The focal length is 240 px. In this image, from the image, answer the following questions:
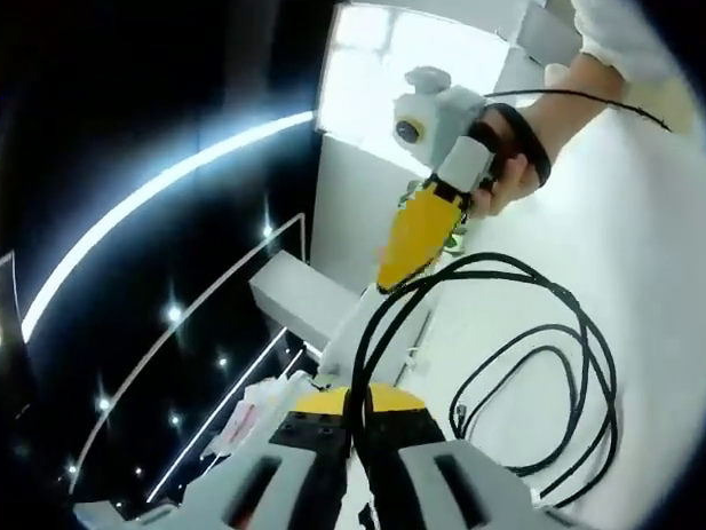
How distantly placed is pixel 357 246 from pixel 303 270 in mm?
1007

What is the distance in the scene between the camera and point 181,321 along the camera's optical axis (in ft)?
7.72

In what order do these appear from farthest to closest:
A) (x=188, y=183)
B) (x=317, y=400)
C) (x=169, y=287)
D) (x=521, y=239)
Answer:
(x=169, y=287) → (x=188, y=183) → (x=521, y=239) → (x=317, y=400)

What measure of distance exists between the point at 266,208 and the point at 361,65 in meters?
2.23

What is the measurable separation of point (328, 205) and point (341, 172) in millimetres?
697

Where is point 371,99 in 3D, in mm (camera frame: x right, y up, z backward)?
(192, 1875, -2252)

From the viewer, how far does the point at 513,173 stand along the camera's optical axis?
0.14 metres

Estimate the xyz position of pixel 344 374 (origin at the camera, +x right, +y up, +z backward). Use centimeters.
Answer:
(-2.9, -36.8, -75.0)

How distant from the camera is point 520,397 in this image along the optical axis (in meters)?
0.17

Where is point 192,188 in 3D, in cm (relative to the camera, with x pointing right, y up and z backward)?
(-165.4, 79.3, -199.5)

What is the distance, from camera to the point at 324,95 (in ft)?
8.12

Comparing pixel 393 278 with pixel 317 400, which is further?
pixel 393 278

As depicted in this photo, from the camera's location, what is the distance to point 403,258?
128mm

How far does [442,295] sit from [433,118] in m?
0.77

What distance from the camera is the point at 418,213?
0.413 ft

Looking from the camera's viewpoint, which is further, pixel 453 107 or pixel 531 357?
pixel 531 357

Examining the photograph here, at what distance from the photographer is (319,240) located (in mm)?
4508

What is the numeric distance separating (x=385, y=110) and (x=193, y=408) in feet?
18.74

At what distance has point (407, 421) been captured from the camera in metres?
0.07

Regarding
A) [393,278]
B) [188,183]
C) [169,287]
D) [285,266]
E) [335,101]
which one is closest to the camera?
[393,278]

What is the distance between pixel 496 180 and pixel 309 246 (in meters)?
4.75

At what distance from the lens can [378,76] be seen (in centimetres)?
200.8

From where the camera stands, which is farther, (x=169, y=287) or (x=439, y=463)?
(x=169, y=287)
